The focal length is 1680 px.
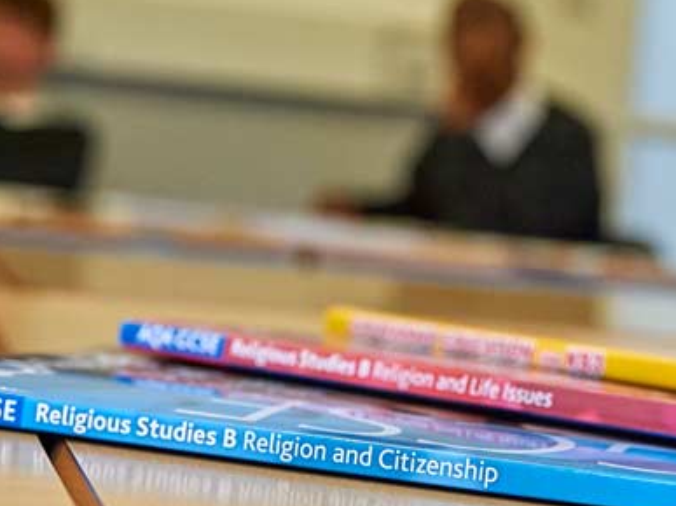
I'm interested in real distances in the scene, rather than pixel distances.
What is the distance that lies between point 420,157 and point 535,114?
1.21ft

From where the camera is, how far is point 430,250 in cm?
253

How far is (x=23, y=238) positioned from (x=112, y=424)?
5.79 ft

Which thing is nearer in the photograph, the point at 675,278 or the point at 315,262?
the point at 315,262

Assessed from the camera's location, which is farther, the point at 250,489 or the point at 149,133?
the point at 149,133

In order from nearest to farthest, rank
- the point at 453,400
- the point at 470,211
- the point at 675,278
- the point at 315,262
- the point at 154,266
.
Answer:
the point at 453,400 → the point at 154,266 → the point at 315,262 → the point at 675,278 → the point at 470,211

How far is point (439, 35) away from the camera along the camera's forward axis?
228 inches

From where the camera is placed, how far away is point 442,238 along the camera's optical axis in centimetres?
320

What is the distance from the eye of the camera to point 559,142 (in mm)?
4916

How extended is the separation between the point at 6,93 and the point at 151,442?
15.7ft

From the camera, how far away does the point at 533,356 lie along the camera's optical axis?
0.63m

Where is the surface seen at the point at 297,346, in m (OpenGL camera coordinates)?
(-0.01, -0.03, -0.60)

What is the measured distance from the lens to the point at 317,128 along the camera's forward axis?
5.81 metres

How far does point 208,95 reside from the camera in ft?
18.6

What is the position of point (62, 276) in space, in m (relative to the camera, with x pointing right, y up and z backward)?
(-0.22, -0.02, -1.34)

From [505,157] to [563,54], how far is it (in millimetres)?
1177

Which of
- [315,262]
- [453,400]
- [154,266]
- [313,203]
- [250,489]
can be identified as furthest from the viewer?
[313,203]

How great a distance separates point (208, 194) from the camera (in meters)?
5.78

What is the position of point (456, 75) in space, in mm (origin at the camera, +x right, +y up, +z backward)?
(359, 536, -5072)

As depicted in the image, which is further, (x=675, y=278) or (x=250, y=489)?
(x=675, y=278)

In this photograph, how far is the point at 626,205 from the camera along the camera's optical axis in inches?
238

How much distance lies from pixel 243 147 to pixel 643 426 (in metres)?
5.26

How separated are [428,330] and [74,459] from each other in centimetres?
23
